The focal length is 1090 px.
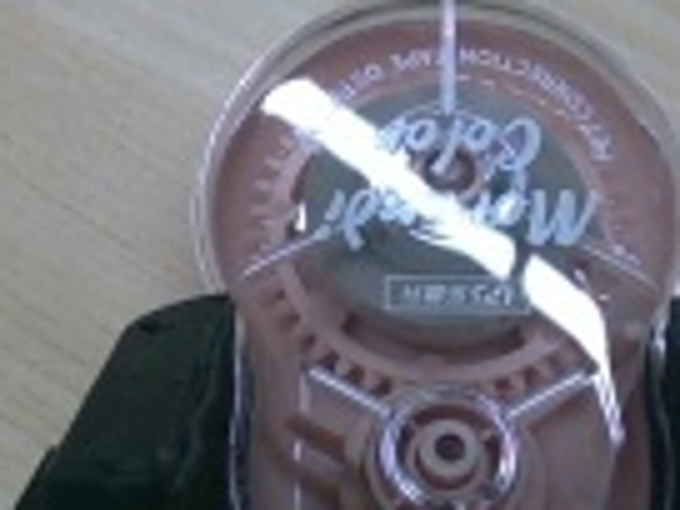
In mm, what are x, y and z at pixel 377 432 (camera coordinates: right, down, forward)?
(3, 14, 87)

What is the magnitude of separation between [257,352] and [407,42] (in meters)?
0.033

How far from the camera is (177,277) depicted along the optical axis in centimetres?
12.3

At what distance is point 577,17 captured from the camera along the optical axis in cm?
13.9

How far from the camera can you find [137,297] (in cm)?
12.2

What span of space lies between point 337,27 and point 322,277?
0.027m

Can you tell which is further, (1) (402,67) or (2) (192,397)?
(1) (402,67)

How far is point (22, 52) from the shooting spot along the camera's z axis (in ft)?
0.451

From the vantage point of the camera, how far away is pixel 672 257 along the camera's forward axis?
0.321 feet

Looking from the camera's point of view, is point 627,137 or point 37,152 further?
point 37,152

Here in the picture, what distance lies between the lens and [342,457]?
0.288 feet

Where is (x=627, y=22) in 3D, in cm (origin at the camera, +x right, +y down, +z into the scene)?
(3.6, -2.9, 13.8)

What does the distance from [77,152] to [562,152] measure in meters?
0.060

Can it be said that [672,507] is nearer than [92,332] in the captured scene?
Yes

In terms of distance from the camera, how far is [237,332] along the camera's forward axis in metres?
0.093

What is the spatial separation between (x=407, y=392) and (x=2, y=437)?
50mm

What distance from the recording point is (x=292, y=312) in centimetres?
9.4

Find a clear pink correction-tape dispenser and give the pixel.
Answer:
[447,397]
